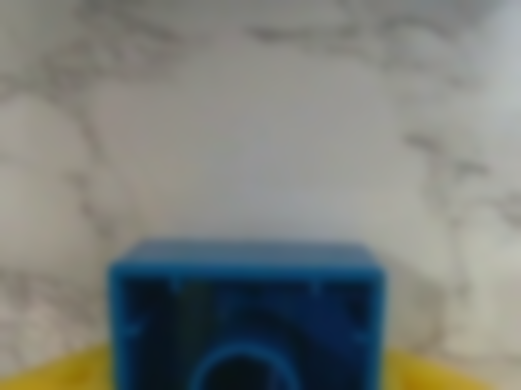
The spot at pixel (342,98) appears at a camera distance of 9.8 centimetres.
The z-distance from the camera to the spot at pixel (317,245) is 9.5 centimetres.
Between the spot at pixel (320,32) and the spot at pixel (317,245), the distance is 3.1 centimetres.
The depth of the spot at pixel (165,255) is 8.5 centimetres.
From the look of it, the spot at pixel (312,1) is 9.7 centimetres from the camera.
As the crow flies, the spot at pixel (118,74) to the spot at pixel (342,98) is 3.5 centimetres.
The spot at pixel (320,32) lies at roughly 9.7 centimetres from the camera.
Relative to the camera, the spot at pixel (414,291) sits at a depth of 9.9 centimetres.
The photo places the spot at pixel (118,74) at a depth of 10.1 centimetres.
